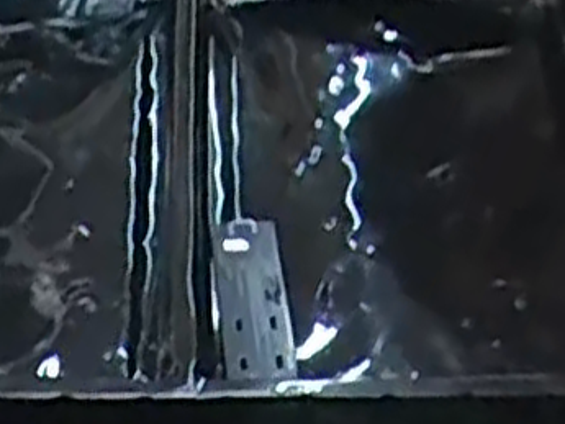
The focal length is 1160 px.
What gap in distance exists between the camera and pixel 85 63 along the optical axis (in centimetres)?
50.9

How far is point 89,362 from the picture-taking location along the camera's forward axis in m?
0.389

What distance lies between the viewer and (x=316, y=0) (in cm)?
57.3

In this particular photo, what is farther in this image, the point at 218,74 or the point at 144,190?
the point at 218,74

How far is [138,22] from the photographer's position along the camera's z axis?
52.7 centimetres

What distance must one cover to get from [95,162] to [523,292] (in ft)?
0.570

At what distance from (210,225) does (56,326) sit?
7.6cm

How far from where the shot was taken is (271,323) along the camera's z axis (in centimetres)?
40.0

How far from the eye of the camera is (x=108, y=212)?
0.450 metres

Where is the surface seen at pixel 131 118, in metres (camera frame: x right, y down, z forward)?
(-0.063, -0.039, 0.484)

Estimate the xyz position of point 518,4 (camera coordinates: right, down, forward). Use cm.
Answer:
(11.0, -9.7, 56.5)

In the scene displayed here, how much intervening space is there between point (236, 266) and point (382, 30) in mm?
181

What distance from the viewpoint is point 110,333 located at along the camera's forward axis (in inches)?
15.84

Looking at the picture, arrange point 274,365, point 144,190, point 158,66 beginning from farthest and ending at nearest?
1. point 158,66
2. point 144,190
3. point 274,365

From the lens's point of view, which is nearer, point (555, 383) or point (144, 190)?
point (555, 383)

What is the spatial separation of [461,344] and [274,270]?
0.071m

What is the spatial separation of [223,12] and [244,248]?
159 millimetres

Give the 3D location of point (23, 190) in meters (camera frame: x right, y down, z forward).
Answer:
(-0.101, -0.009, 0.453)

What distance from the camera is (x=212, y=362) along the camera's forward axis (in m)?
0.393

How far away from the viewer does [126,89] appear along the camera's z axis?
498 mm

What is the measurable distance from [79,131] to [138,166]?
30 millimetres

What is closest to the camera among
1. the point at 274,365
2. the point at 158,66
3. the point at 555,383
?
the point at 555,383

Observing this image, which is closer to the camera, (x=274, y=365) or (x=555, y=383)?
(x=555, y=383)
